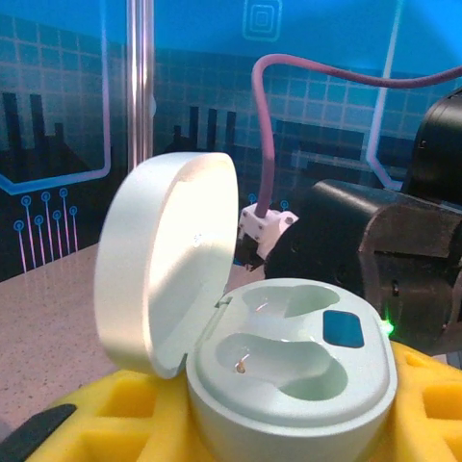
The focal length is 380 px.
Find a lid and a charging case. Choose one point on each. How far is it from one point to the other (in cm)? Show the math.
Lid: pixel (169, 228), depth ≈ 7.6 cm
Charging case: pixel (285, 358), depth ≈ 7.0 cm
Difference in the image plane ≈ 3.4 cm
Depth difference = 7.6 - 7.0 = 0.6 cm
Straight-line distance = √(difference in the image plane² + depth difference²) = √(3.4² + 0.6²) = 3.5 cm
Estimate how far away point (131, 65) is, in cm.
76.9
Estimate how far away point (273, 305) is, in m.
0.097
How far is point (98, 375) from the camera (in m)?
0.440
